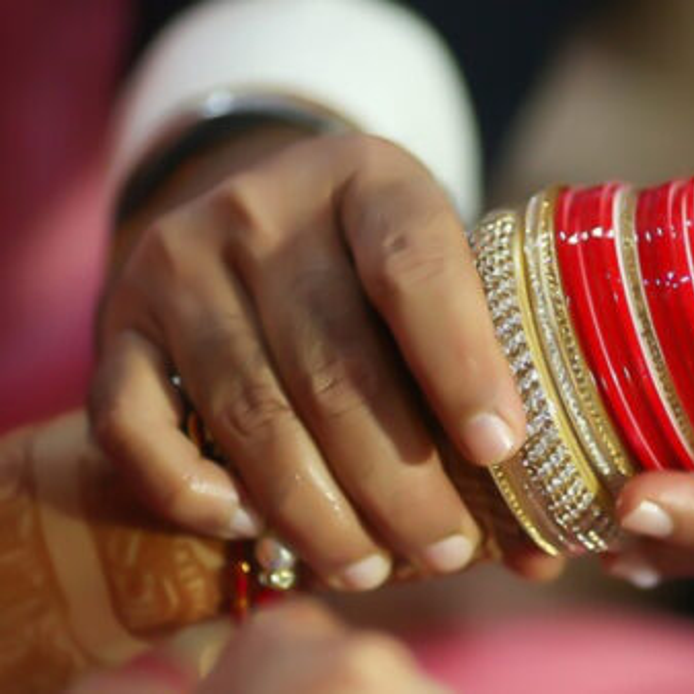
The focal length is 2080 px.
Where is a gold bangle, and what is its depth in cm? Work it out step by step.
Location: (551, 438)
Endpoints: (489, 216), (571, 549)
Size in pixels = sqrt((571 - 489)**2 + (549 - 216)**2) = 343 px
Real size ~ 6.7 cm
Depth = focal length * real size / size in pixels = 2080 * 6.7 / 343 = 40.6 cm
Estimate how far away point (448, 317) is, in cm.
39.4
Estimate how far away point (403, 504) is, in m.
0.411
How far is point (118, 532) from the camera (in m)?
0.432
